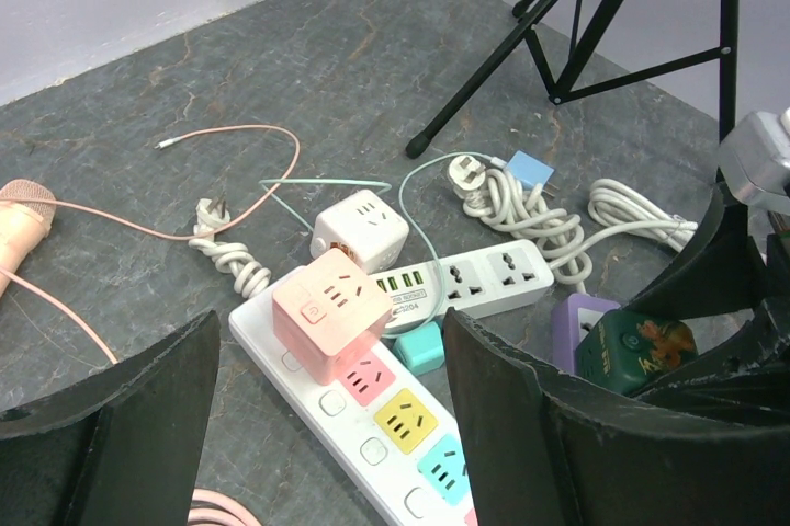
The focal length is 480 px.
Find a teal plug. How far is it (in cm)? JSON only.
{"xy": [419, 347], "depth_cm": 34.7}
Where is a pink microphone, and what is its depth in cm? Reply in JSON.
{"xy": [12, 224], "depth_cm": 37.2}
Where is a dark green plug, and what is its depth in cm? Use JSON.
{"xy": [636, 345], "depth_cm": 30.3}
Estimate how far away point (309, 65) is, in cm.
58.0
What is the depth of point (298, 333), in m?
0.30
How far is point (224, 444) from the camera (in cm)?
33.7
